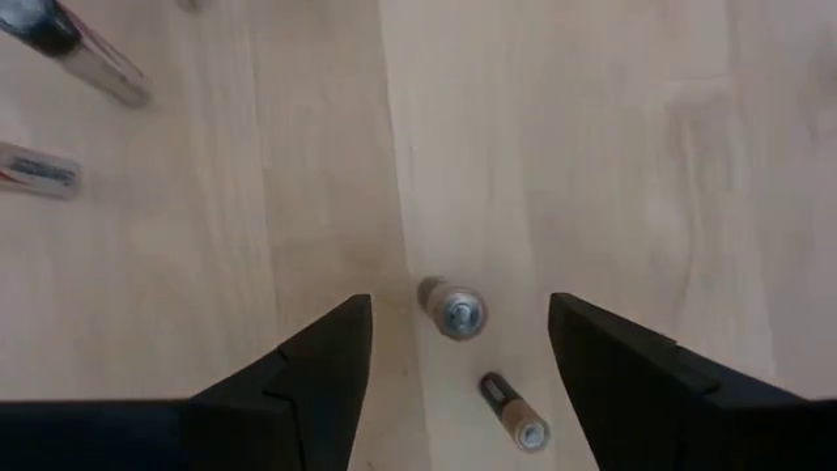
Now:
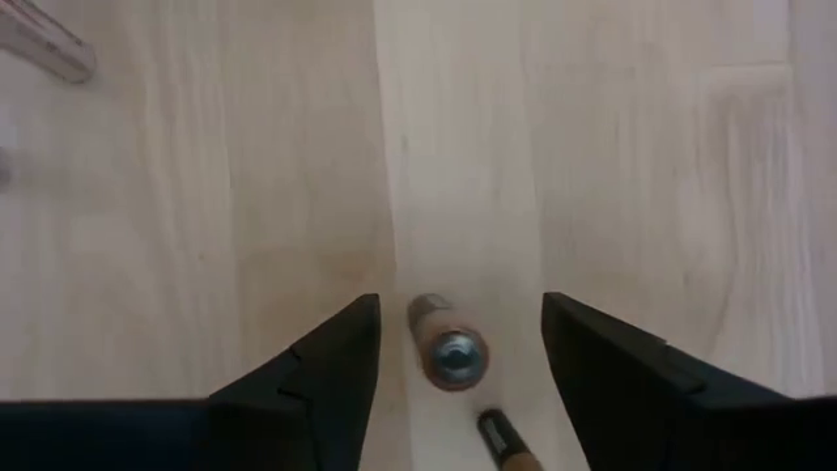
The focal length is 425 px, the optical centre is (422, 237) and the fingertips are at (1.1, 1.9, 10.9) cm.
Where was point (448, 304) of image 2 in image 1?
[453, 283]
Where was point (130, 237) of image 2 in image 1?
[181, 235]
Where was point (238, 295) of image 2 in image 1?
[274, 280]
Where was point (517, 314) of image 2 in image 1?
[511, 291]
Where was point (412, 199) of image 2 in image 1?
[419, 197]
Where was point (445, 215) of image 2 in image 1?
[447, 209]
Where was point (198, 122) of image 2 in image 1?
[237, 136]
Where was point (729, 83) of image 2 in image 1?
[682, 94]
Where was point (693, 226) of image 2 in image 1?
[656, 216]
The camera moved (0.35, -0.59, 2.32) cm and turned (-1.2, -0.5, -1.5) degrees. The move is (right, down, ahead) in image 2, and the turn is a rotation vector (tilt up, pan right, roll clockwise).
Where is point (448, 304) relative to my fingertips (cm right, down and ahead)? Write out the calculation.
Match in image 1: (453, 283)
Lens distortion: small
With the camera's turn undone = (453, 283) rotated by (1.2, 0.5, 1.5) degrees = (456, 275)
Shift in y = 275 - 304 = -29 px
Pixels from centre = 275 - 237 = 38 px
Depth = (focal length * move down - pixels from centre * move ahead) / shift = (425 * (-0.59) - 38 * 2.32) / (-29) = (-250.75 - 88.16) / (-29) = -338.91 / (-29) = 11.7 cm
Right of the camera = (x - centre x) * depth / focal length = (448 - 422) * 11.7 / 425 = 0.7 cm
Down from the camera = (y - centre y) * depth / focal length = (304 - 237) * 11.7 / 425 = 1.8 cm
From the fingertips = (right, down, depth) - fingertips = (0.7, 1.8, 11.7) - (1.1, 1.9, 10.9) = (-0.4, -0.1, 0.8) cm
Between the fingers? maybe
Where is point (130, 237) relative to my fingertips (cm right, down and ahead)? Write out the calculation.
Match in image 1: (181, 235)
Lens distortion: small
With the camera's turn undone = (181, 235) rotated by (1.2, 0.5, 1.5) degrees = (186, 220)
Shift in x = 186 - 130 = 56 px
Pixels from centre = 186 - 422 = -236 px
Depth = (focal length * move right - pixels from centre * move ahead) / shift = (425 * 0.35 - (-236) * 2.32) / 56 = (148.75 - (-547.52)) / 56 = 696.27 / 56 = 12.4 cm
Right of the camera = (x - centre x) * depth / focal length = (130 - 422) * 12.4 / 425 = -8.5 cm
Down from the camera = (y - centre y) * depth / focal length = (237 - 237) * 12.4 / 425 = 0.0 cm
From the fingertips = (right, down, depth) - fingertips = (-8.5, 0.0, 12.4) - (1.1, 1.9, 10.9) = (-9.6, -1.9, 1.5) cm
Between the fingers? no
